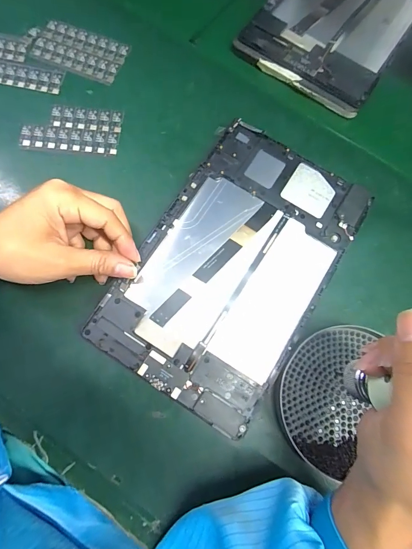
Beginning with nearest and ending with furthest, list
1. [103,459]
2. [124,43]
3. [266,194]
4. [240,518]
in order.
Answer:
[240,518] → [103,459] → [266,194] → [124,43]

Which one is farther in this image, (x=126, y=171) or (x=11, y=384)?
(x=126, y=171)

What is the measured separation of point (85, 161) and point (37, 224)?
11.5 centimetres

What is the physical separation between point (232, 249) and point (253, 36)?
9.44 inches

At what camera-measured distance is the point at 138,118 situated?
318 millimetres

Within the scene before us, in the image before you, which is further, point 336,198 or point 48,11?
point 48,11

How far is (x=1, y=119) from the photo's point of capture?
312mm

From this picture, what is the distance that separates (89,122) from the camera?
12.36 inches

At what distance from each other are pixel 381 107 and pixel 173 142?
227 millimetres

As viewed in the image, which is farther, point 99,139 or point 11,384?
point 99,139

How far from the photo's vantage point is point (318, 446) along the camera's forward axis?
0.243 meters

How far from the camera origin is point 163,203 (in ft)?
0.974

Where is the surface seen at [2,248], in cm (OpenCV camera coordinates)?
(-13.5, -1.7, 21.0)

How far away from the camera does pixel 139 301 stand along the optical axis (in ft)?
0.855

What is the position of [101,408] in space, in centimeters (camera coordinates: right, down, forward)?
(-8.4, 10.8, 25.4)

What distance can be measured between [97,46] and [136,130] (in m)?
0.110

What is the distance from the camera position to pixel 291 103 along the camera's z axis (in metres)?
0.337

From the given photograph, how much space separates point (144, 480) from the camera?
24.5 centimetres

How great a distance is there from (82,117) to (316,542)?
37.7 centimetres

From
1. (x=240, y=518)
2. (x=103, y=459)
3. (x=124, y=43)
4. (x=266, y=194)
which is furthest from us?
(x=124, y=43)

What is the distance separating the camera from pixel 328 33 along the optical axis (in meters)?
0.339

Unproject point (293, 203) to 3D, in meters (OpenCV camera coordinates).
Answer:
(0.078, -0.064, 0.283)

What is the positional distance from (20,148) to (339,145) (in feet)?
1.040
